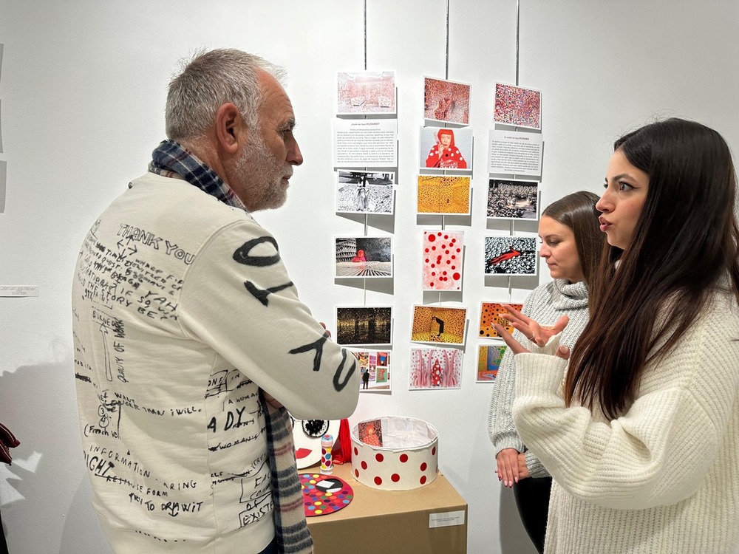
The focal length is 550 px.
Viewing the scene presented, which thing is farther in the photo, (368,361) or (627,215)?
(368,361)

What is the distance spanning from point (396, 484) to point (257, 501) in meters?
0.99

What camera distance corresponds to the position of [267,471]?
1067 millimetres

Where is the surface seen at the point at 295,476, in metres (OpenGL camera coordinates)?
(-0.15, -0.40, -1.09)

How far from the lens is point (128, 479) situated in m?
1.00

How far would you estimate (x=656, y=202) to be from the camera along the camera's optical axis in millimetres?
1055

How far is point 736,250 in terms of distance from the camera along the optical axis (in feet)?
3.48

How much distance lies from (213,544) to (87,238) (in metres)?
0.62

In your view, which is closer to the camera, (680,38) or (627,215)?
(627,215)

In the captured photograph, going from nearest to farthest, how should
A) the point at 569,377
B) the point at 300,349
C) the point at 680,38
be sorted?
the point at 300,349 < the point at 569,377 < the point at 680,38

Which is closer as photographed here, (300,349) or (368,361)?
(300,349)

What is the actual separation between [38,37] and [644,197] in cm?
206

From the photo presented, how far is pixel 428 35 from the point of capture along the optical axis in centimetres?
216

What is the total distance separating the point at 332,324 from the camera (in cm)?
220

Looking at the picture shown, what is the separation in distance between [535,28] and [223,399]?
2.00 m

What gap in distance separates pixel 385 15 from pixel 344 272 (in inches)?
39.9

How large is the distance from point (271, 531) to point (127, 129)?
62.3 inches

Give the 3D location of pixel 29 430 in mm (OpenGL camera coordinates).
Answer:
(-1264, -571, -2031)

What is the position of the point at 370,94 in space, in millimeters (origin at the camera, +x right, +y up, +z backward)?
(4, 711, -2123)

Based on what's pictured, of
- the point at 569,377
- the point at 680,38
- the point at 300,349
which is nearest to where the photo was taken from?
the point at 300,349

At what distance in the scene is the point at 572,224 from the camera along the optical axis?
1847mm

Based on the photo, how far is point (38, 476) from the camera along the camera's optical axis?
2.04 m

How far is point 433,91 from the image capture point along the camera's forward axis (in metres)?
2.16
